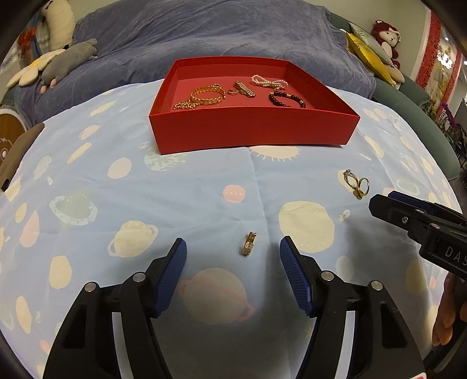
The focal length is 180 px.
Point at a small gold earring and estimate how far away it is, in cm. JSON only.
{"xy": [249, 247], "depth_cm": 12.7}
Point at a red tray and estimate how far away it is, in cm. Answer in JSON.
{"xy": [251, 131], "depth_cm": 17.6}
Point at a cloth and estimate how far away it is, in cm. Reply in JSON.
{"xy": [175, 210], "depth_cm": 14.2}
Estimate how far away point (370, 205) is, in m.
0.119
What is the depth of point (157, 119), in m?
0.143
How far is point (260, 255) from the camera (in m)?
0.126
